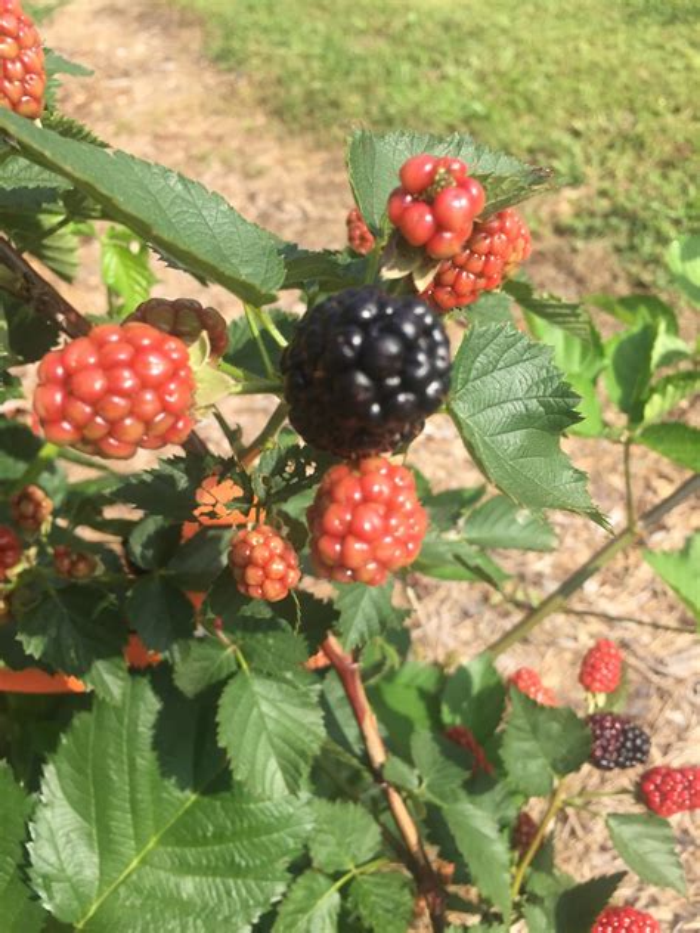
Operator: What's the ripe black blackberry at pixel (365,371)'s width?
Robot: about 0.024 m
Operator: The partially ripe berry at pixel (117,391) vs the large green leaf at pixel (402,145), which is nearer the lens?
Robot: the partially ripe berry
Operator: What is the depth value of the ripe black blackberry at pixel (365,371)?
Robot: about 0.215 m
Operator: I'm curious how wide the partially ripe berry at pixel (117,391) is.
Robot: about 0.019 m
